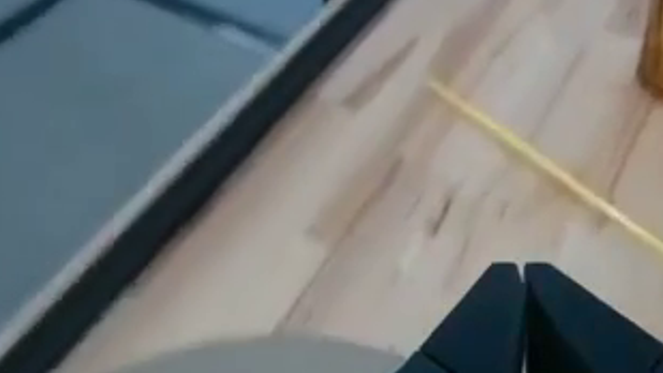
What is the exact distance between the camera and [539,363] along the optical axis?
87mm

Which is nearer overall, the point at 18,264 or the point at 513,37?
the point at 513,37

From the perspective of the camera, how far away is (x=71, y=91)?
6.051 ft

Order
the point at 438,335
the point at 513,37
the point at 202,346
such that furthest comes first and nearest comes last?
the point at 513,37, the point at 202,346, the point at 438,335

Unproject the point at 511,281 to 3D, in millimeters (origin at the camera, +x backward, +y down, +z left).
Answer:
(-95, 13, -25)

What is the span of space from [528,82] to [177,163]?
271 millimetres

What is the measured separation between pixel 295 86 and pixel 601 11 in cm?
28.1

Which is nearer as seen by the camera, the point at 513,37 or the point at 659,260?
the point at 659,260

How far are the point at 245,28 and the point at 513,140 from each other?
155.2 centimetres

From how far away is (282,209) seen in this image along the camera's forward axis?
480mm

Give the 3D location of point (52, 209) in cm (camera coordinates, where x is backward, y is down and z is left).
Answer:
(-161.0, 4.7, 58.2)

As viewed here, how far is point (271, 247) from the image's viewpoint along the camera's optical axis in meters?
0.461

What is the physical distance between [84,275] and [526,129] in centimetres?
31.1

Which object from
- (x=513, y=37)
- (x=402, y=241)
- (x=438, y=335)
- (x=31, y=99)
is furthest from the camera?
(x=31, y=99)

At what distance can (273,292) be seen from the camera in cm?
44.0

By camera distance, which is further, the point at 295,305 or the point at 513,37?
the point at 513,37

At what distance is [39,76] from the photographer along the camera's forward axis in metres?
1.886

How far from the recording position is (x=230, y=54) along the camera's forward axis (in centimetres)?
189.0

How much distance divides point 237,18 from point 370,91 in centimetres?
152.0

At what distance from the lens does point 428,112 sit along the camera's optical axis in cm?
52.7

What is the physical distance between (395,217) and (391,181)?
0.031 m

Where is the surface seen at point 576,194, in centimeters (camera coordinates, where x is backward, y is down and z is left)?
(-46.4, 0.5, -17.0)

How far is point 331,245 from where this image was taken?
45.8cm
